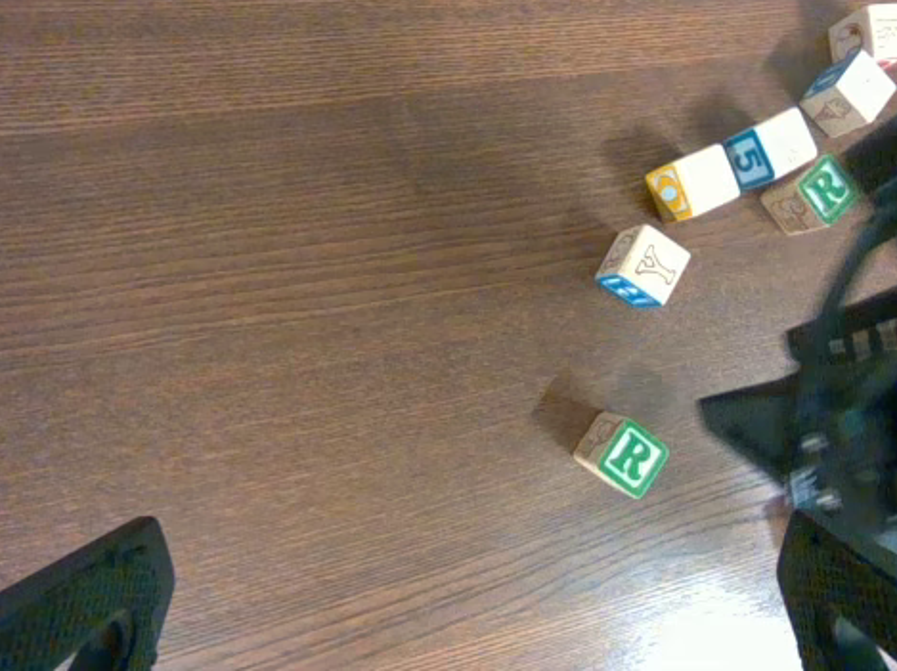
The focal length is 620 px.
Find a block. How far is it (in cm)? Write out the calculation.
Location: (645, 260)
Edges: (622, 299), (663, 234)
Span in pixels = √((663 − 622)² + (299 − 234)²) = 77 px
True span ≈ 3.9 cm
Depth = focal length × true span ÷ span in pixels = 620 × 3.9 ÷ 77 = 31.4 cm
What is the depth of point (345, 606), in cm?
30.4
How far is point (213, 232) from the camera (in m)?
0.296
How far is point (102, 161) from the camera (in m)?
0.286
